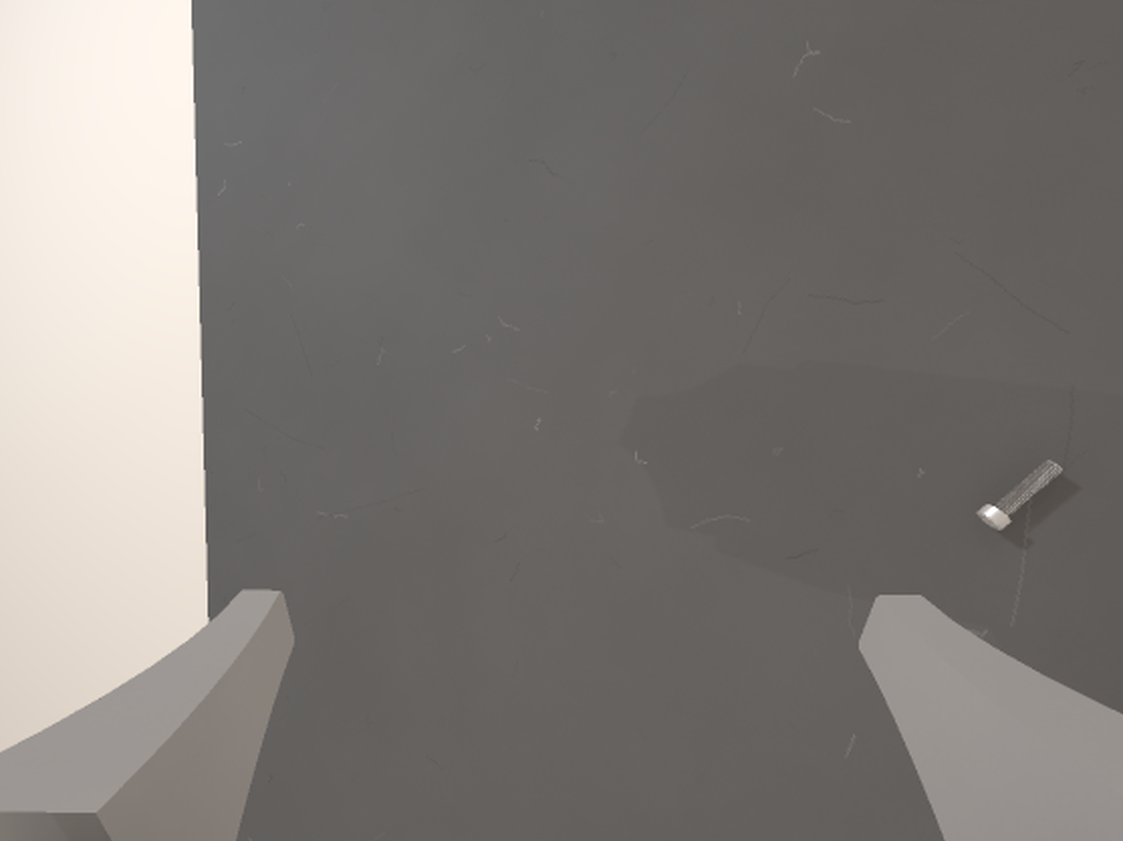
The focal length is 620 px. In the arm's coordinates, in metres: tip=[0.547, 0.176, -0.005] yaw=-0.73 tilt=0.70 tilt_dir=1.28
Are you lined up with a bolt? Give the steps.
Bolt: pixel (1019, 495)
Spot straight below the gripper: (643, 577)
Error right in the image ≈ 0.089 m
Error up in the image ≈ 0.023 m
Image right, in the arm's axes = (cos(yaw), sin(yaw)) = (cos(-0.73), sin(-0.73)) = (0.745, -0.667)
Image up, in the arm's axes = (-sin(yaw), cos(yaw)) = (0.667, 0.745)
Move = error right · image right + error up · image up = 0.089 · (0.745, -0.667) + 0.023 · (0.667, 0.745) = (0.082, -0.042) m
New position = tip + move = (0.547, 0.176) + (0.082, -0.042) = (0.629, 0.134) m
Length of the move = √(0.082² + (-0.042)²) = 0.092 m
Lined up (within 0.02 m)? 0.092 ≥ 0.02, so no
